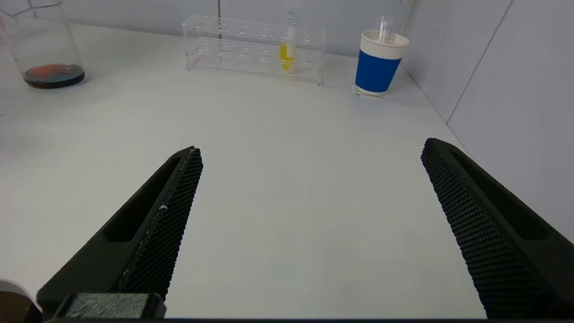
(1) what length is the cup at (381,54)
Report lengths in mm. Number only.
Solution: 90
(2) open gripper how much for the cup at (381,54)? Report lengths in mm. Number only.
Solution: 63
(3) How far does the cup at (381,54) lie from the point of view of this shot? Report lengths in mm. Number only.
Solution: 455
